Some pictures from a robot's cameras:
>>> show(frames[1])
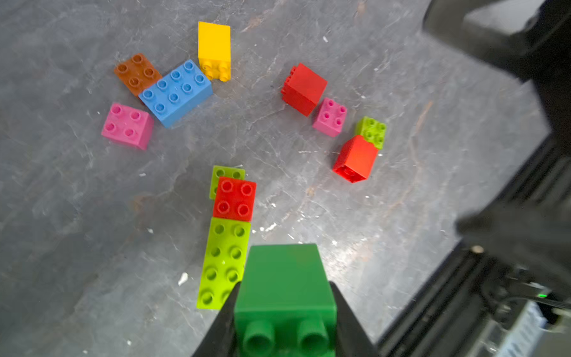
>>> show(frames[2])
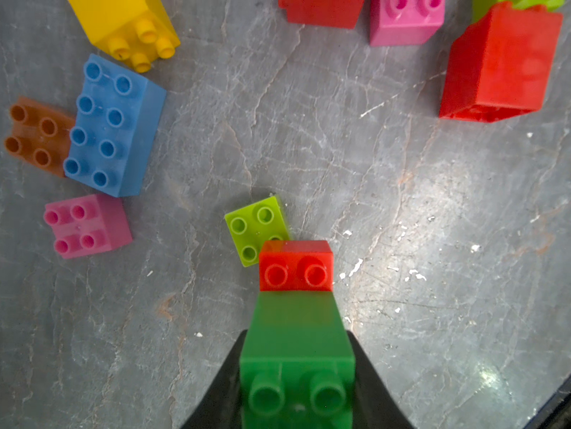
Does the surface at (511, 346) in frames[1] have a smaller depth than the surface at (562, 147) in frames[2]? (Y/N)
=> N
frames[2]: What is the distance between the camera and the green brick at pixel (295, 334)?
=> 0.075 m
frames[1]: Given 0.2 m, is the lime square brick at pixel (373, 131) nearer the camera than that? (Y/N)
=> N
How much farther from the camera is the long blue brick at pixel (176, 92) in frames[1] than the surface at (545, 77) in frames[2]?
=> 0.110 m
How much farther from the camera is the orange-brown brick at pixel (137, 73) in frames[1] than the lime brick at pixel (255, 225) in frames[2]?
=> 0.072 m
